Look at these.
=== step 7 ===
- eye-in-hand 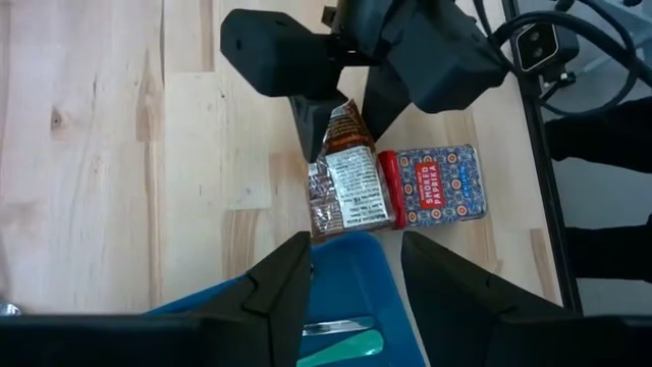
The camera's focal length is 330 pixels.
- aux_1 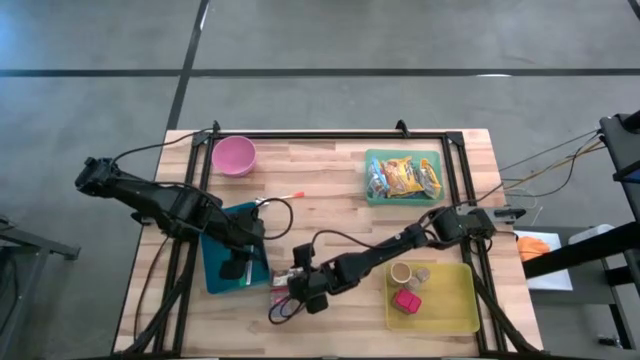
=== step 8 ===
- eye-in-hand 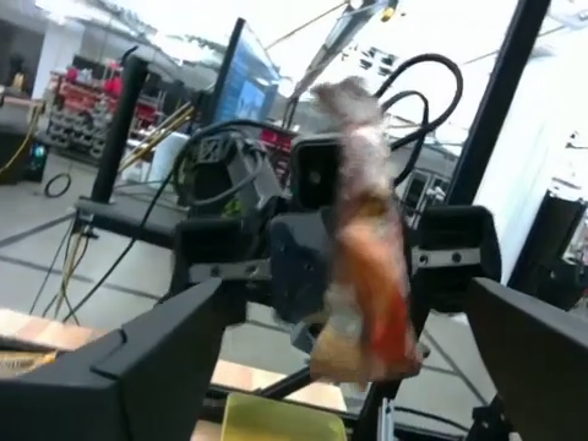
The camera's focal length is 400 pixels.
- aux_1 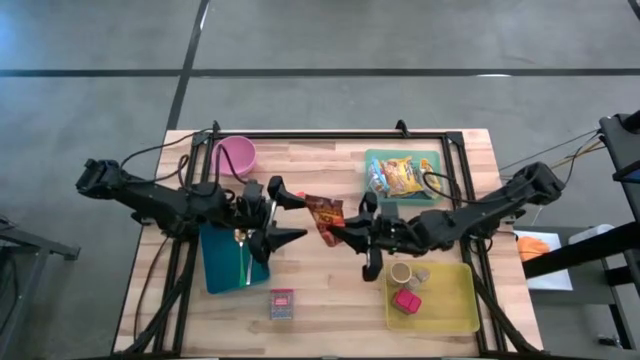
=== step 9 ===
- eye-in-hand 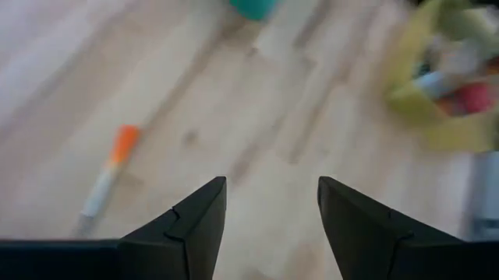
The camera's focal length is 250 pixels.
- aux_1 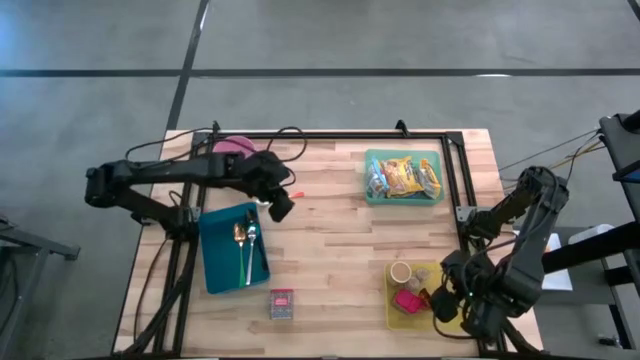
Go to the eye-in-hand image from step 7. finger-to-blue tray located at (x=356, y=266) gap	7.2 in
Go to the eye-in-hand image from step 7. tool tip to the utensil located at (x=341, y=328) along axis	4.7 in
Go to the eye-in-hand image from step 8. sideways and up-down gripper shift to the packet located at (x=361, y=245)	0.1 in right, 0.4 in up
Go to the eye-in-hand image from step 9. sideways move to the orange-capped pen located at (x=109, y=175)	6.0 in left
